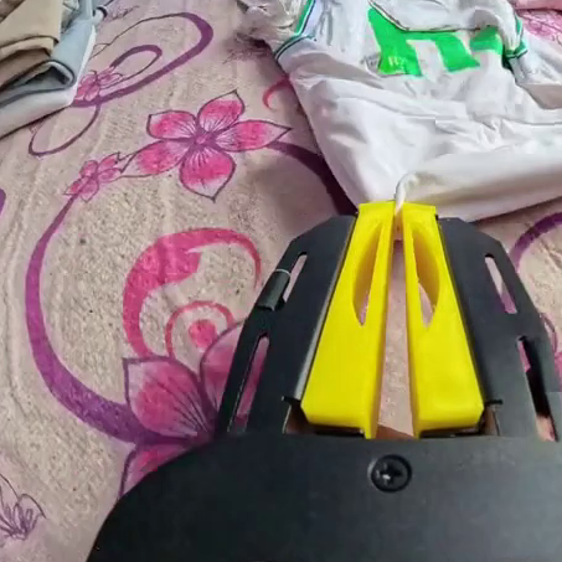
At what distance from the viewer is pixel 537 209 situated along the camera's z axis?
0.23 m

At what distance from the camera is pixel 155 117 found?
364 millimetres

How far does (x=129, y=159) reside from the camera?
335 mm

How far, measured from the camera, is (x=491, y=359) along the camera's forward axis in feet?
0.21

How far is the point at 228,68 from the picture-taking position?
15.42 inches

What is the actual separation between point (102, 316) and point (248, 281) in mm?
118

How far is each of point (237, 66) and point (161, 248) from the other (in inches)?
10.42

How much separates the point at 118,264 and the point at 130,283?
0.87 inches

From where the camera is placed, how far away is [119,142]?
0.35 metres

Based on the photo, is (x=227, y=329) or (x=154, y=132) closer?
(x=227, y=329)

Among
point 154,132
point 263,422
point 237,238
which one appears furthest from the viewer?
point 154,132

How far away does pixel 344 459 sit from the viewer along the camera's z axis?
5.6cm

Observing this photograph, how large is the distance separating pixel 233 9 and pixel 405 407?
0.60m

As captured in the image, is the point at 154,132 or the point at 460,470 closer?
the point at 460,470

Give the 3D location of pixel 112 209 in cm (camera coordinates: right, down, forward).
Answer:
(-15.6, -5.6, 30.6)

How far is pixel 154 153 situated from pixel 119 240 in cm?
10.1

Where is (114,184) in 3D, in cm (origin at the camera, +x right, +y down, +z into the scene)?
(-16.5, -8.3, 32.1)

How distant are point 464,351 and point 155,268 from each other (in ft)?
0.80

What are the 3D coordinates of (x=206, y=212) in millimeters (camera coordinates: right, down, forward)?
(-63, -54, 291)

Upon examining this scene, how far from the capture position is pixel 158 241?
11.13 inches

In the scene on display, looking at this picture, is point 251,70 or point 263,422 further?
point 251,70

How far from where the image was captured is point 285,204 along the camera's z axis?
28.1 cm

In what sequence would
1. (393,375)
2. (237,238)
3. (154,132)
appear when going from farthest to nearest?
(154,132), (237,238), (393,375)
